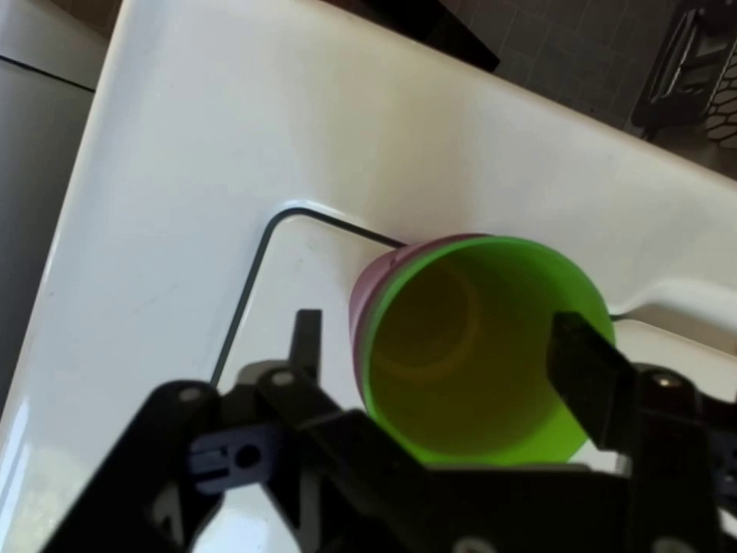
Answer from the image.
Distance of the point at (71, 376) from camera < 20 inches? yes
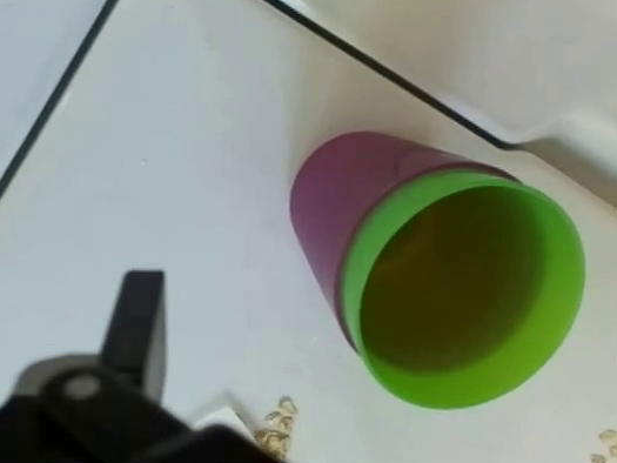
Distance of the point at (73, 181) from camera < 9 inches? no
